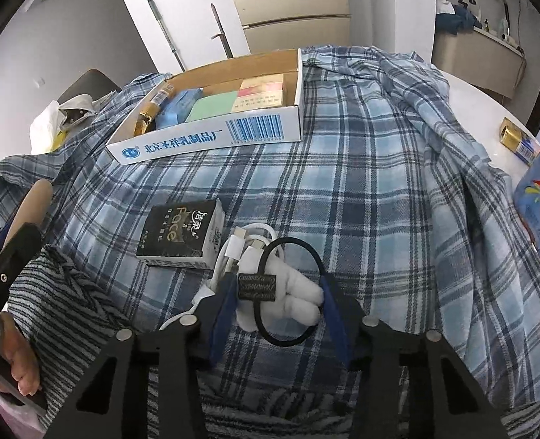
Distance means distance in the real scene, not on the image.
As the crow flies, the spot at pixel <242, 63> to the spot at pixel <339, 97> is 16.6 centimeters.
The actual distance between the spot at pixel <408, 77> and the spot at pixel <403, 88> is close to 2.4 centimeters.
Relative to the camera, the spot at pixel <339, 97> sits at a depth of 22.6 centimeters.
